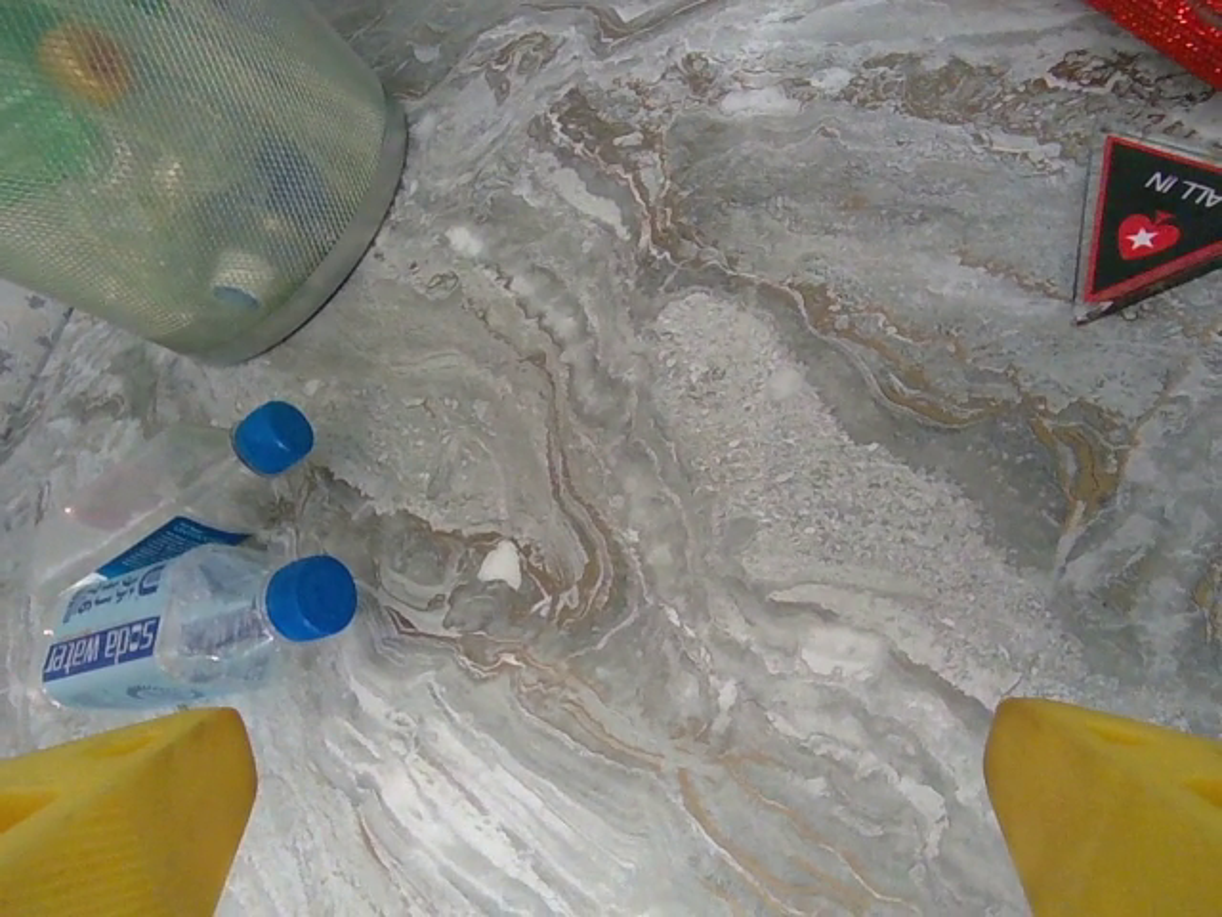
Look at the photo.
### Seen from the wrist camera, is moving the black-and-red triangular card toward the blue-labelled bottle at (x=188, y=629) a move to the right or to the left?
left

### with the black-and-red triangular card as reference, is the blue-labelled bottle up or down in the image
down

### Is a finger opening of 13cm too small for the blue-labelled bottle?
No

